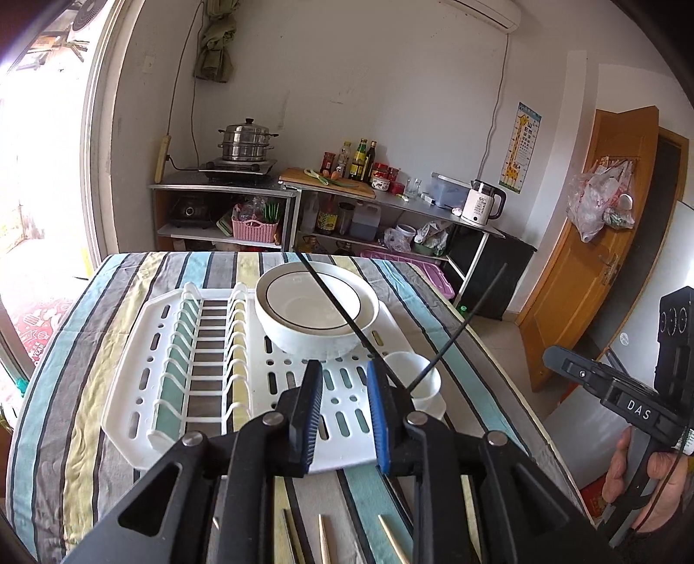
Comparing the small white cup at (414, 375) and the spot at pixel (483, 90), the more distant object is the spot at pixel (483, 90).
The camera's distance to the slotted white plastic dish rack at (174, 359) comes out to two hundred sixty-eight millimetres.
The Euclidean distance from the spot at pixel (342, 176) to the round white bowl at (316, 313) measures one thousand three hundred twenty-eight millimetres.
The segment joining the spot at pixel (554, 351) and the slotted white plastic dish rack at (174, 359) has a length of three hundred eighty-five millimetres.
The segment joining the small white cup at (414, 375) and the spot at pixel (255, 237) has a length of one thousand ninety-three millimetres.
